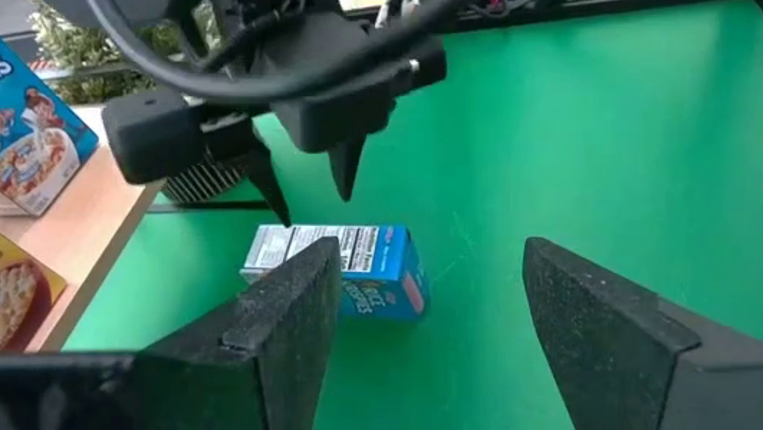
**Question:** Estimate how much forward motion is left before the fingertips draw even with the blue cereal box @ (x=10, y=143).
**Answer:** 17.9 centimeters

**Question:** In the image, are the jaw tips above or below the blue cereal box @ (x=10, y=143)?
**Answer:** Below

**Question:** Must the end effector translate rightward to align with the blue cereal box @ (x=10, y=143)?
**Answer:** No

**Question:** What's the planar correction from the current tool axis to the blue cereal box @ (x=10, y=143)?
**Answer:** 24.7 centimeters left, then 2.3 centimeters down

